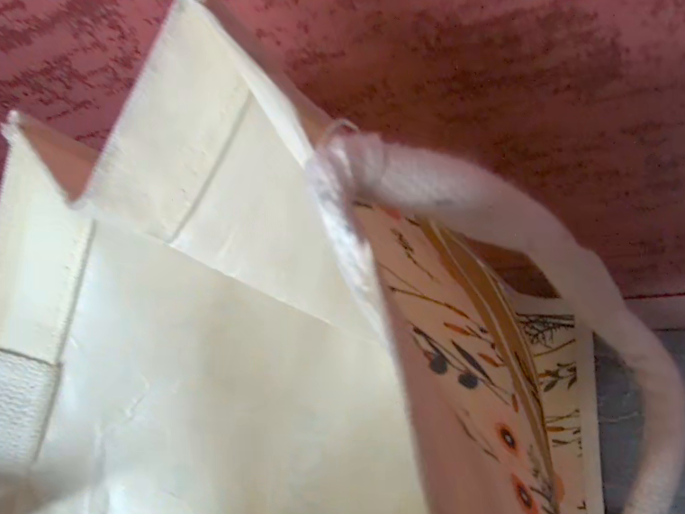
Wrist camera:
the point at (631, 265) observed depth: 0.357 m
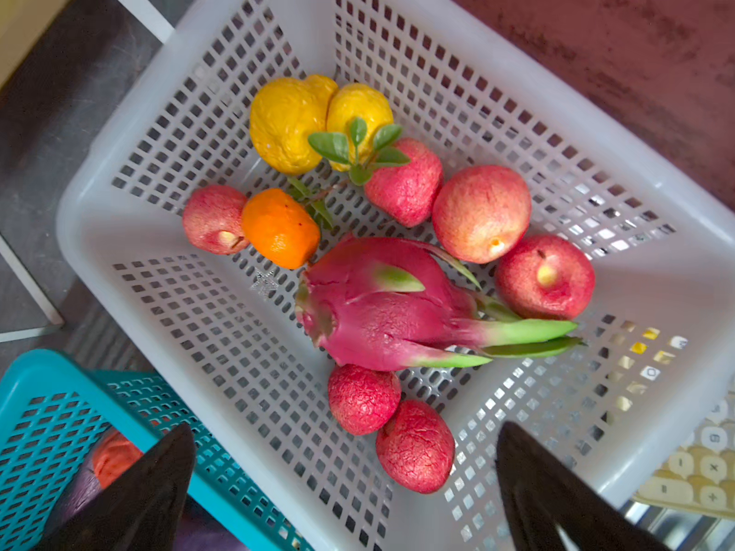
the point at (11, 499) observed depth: 0.229 m
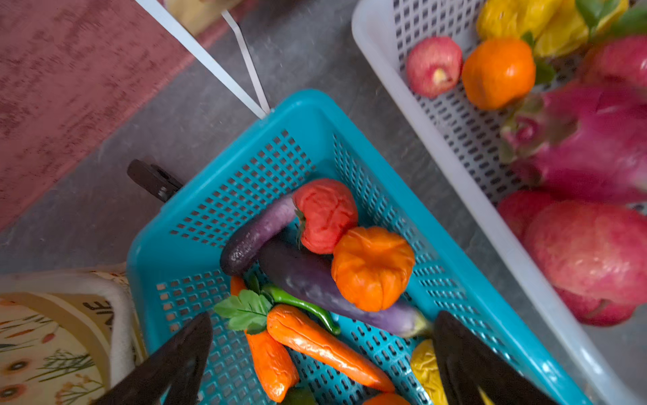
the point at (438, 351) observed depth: 0.090 m
